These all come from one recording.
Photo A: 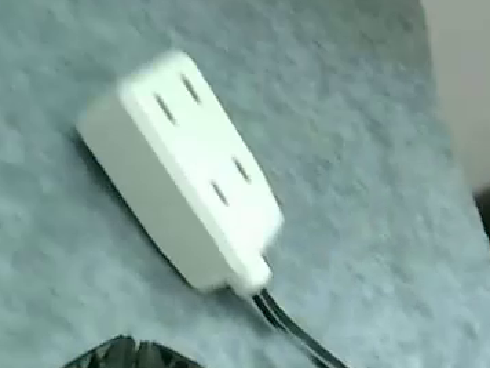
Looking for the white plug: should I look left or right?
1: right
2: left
2
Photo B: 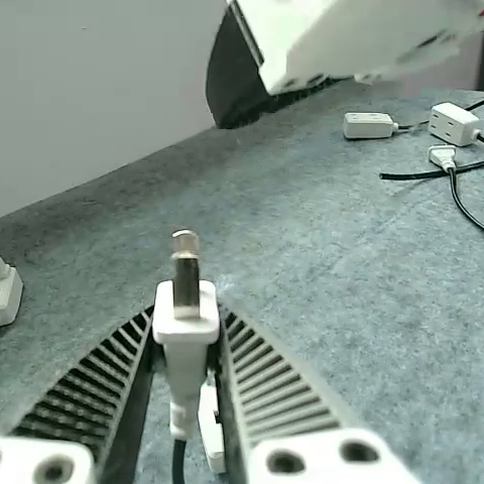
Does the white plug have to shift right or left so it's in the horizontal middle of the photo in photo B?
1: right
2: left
2
